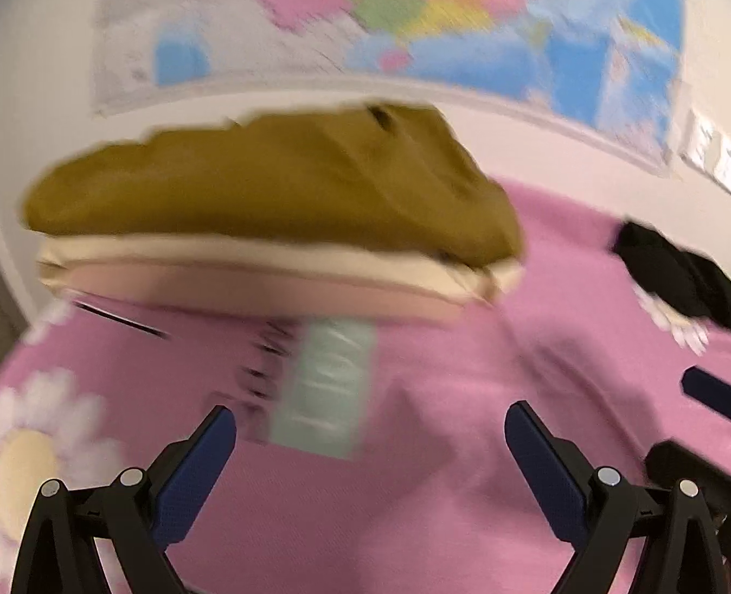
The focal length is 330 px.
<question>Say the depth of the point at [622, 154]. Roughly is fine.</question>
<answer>330 millimetres</answer>
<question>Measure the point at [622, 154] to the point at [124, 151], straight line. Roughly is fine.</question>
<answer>617 millimetres</answer>
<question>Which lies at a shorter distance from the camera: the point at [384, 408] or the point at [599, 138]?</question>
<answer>the point at [384, 408]</answer>
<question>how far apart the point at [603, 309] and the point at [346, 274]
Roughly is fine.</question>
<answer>220 millimetres</answer>
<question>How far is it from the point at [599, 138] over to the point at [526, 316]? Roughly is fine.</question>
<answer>321 millimetres</answer>
